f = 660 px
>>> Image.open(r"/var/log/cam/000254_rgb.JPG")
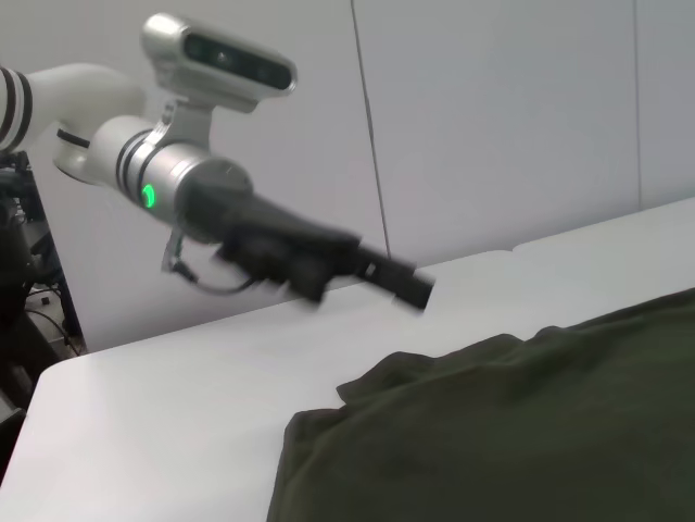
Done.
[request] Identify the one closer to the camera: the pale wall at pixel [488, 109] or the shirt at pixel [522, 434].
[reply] the shirt
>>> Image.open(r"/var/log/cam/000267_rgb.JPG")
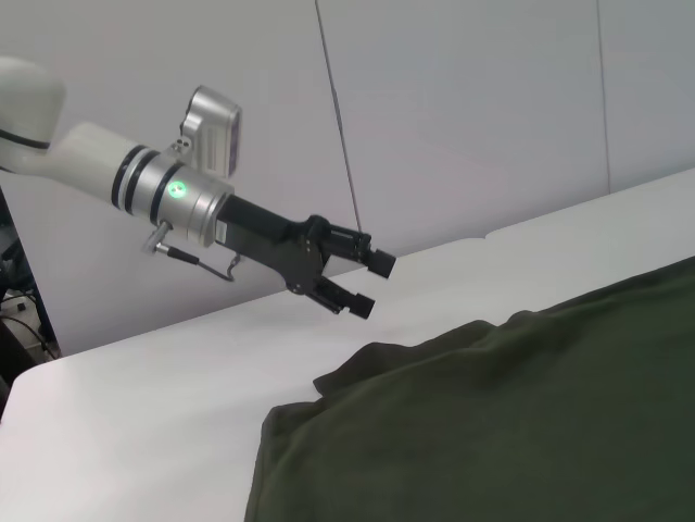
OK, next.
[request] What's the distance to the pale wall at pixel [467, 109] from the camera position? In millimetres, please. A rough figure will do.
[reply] 877 millimetres
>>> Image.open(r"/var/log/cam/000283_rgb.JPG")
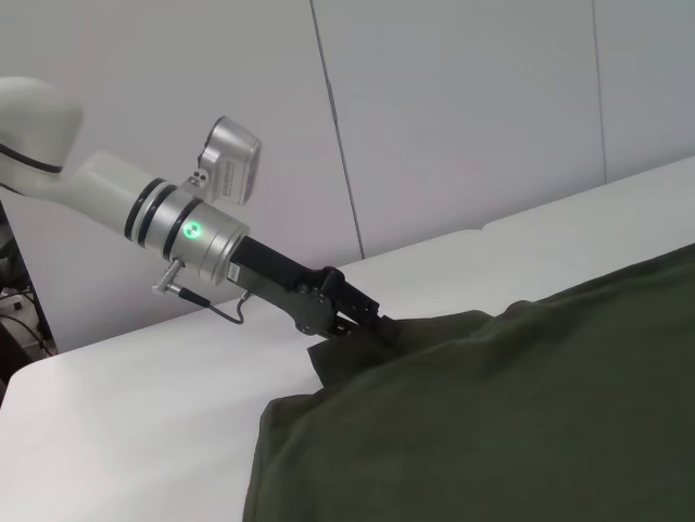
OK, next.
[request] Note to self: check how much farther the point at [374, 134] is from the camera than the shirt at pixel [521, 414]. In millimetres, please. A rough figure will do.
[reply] 387 millimetres
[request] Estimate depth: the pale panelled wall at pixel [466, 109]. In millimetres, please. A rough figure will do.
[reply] 878 millimetres
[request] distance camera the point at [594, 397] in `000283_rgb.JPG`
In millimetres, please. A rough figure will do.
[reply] 464 millimetres
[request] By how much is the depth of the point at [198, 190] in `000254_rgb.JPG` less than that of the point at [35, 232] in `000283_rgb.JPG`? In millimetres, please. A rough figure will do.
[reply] 331 millimetres
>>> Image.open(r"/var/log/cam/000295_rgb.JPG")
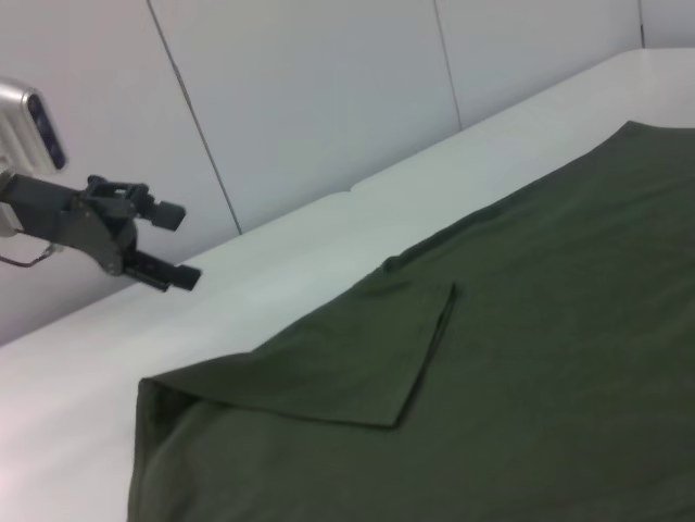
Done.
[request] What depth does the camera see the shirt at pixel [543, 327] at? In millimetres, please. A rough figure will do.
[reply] 496 millimetres
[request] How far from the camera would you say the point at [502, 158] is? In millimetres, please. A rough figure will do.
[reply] 861 millimetres
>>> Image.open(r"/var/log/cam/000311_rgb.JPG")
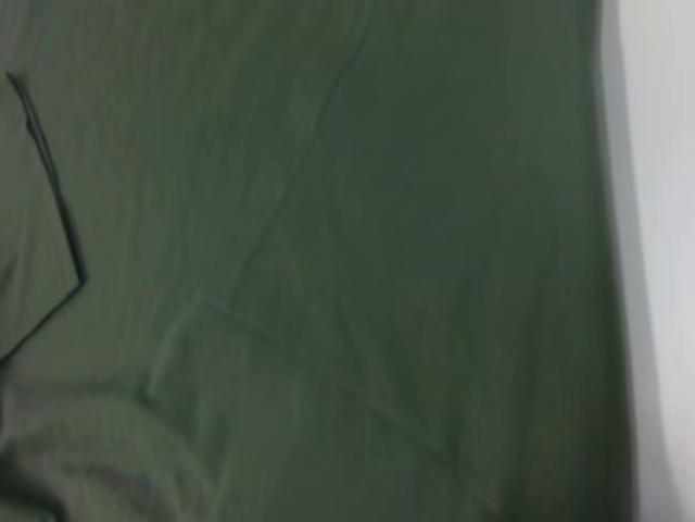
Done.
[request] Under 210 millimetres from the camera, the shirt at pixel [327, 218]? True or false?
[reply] false
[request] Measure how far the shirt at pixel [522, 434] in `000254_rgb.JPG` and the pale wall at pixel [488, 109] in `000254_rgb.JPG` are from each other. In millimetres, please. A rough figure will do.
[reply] 510 millimetres
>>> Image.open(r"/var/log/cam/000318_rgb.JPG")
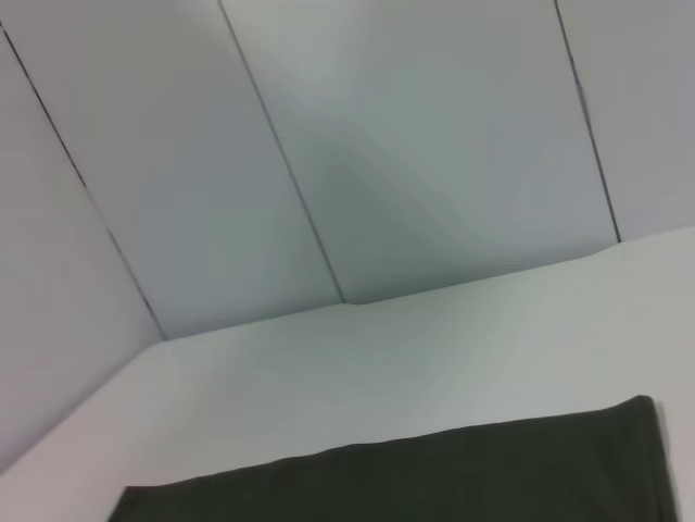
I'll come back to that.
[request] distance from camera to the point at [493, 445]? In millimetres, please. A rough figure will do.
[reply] 542 millimetres
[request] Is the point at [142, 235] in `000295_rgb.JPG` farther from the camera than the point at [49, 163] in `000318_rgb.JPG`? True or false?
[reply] false
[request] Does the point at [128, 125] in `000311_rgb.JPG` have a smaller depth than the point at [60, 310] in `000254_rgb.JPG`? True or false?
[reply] true
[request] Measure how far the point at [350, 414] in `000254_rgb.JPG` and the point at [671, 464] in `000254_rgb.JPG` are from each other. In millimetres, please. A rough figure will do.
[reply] 232 millimetres
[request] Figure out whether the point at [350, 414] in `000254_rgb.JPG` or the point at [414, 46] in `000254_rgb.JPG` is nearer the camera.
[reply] the point at [350, 414] in `000254_rgb.JPG`
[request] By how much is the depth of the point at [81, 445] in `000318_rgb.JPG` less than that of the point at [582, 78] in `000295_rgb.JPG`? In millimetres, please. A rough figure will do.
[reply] 204 millimetres
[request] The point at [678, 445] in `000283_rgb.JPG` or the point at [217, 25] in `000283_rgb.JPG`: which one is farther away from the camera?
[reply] the point at [217, 25] in `000283_rgb.JPG`
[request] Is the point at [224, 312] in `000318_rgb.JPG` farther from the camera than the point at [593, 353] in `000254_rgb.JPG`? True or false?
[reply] true
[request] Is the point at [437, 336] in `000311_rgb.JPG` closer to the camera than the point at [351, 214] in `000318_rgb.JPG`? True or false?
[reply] true
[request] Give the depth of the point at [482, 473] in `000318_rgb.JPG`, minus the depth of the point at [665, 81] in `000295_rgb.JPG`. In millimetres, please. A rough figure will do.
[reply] -420 millimetres
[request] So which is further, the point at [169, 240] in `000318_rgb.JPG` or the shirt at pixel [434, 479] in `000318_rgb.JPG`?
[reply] the point at [169, 240] in `000318_rgb.JPG`
